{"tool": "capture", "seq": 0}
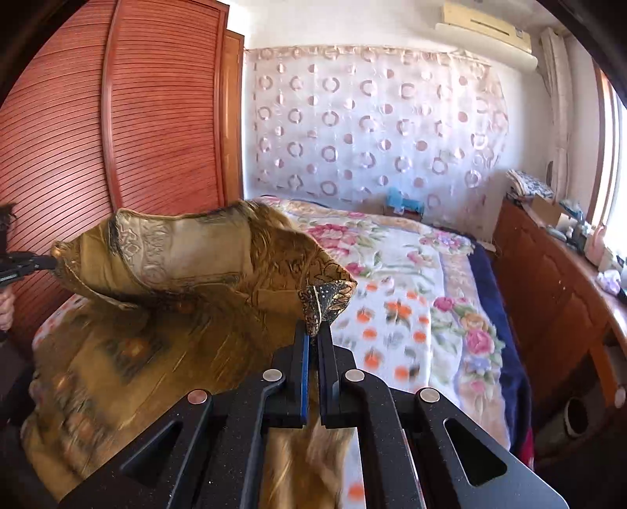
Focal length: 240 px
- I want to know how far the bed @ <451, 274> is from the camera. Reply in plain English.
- Approximately 94.2 centimetres.
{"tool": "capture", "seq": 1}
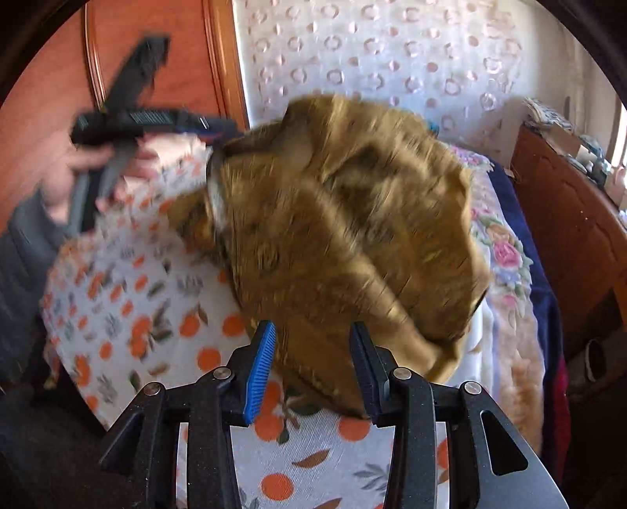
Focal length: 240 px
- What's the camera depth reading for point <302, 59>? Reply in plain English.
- Roughly 147.7 centimetres.
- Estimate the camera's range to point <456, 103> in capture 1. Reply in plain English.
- About 132.8 centimetres.
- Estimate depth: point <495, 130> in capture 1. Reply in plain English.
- Close to 130.6 centimetres.
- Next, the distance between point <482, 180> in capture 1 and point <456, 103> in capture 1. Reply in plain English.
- Estimated: 106.2 centimetres.
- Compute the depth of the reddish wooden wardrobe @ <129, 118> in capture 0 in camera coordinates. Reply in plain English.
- The camera is 62.7 centimetres from the reddish wooden wardrobe @ <129, 118> in capture 0.
